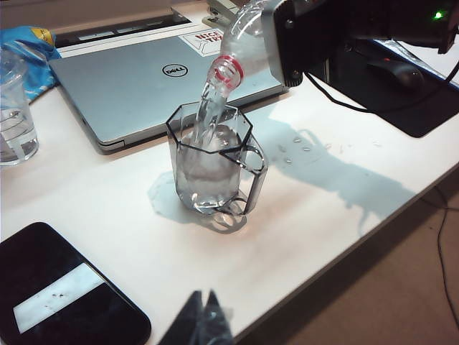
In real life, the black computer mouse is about 101 mm long.
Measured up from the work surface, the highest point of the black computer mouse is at 33 mm.
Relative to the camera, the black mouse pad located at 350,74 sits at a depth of 610 mm.
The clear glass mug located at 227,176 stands 103 mm high.
